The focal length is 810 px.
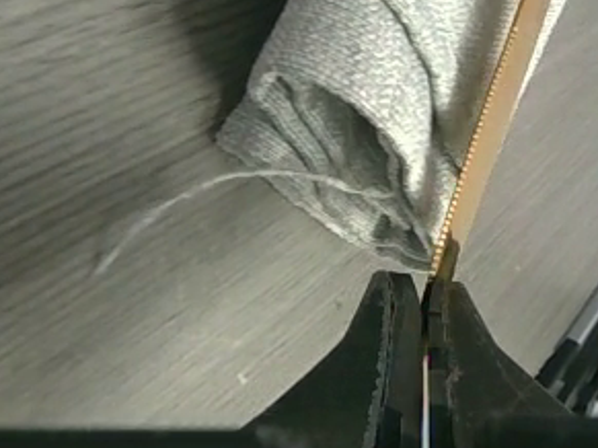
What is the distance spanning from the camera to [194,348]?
0.517 feet

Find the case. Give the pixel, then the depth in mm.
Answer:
[512, 75], 150 mm

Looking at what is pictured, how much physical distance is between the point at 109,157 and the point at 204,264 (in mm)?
34

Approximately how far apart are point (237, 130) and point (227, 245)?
0.03 meters

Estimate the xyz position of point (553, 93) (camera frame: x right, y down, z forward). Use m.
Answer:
(0.092, -0.047, 0.281)

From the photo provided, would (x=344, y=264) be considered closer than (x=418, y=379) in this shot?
No

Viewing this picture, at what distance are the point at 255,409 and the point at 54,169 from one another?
3.48 inches

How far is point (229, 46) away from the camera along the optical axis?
134mm

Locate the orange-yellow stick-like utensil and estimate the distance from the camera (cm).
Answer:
[529, 19], 15.1 cm

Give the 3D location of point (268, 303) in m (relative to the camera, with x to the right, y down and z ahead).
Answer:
(-0.006, 0.016, 0.173)

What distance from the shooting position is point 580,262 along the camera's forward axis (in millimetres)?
419

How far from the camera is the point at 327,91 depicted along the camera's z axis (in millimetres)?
124

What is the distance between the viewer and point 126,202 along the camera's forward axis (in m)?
0.13

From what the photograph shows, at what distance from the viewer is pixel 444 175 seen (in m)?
0.14

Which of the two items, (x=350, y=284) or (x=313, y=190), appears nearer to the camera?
(x=313, y=190)

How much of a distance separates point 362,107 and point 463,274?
0.16m

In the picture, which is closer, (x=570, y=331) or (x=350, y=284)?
(x=350, y=284)

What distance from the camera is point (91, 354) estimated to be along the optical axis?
0.14 metres

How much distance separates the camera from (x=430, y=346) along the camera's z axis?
102 millimetres

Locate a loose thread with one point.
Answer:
(198, 190)
